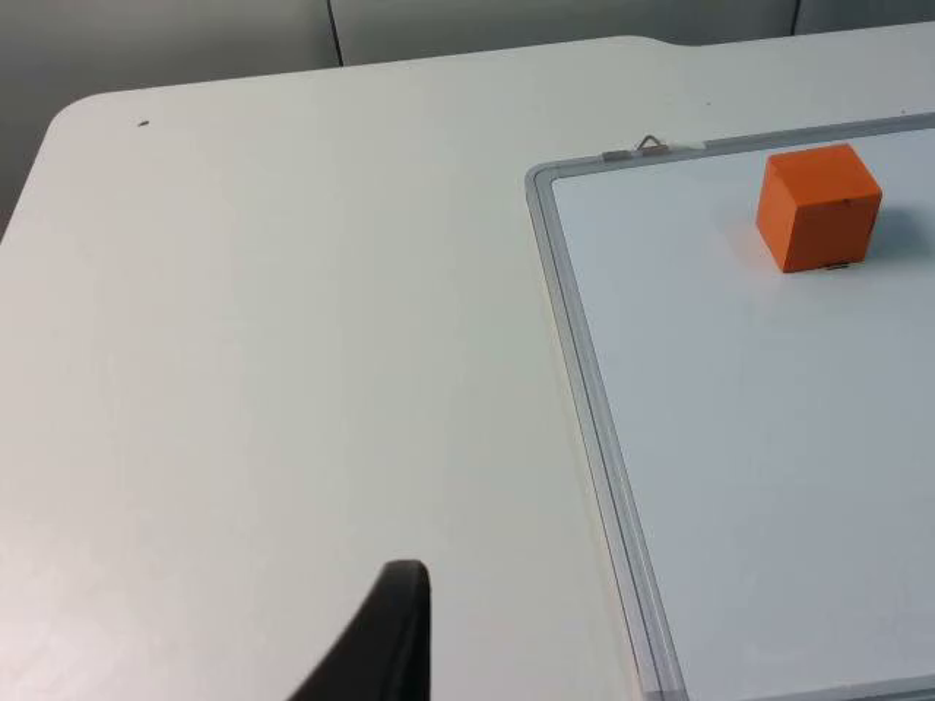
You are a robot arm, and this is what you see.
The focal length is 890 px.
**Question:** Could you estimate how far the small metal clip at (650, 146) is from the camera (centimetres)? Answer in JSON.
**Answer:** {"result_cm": 64}

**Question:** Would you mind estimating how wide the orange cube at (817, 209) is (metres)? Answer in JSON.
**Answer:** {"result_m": 0.07}

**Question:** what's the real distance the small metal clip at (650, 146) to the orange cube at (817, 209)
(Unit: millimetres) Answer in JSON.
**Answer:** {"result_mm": 166}

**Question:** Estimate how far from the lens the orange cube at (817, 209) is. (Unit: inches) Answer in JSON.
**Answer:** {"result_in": 20}

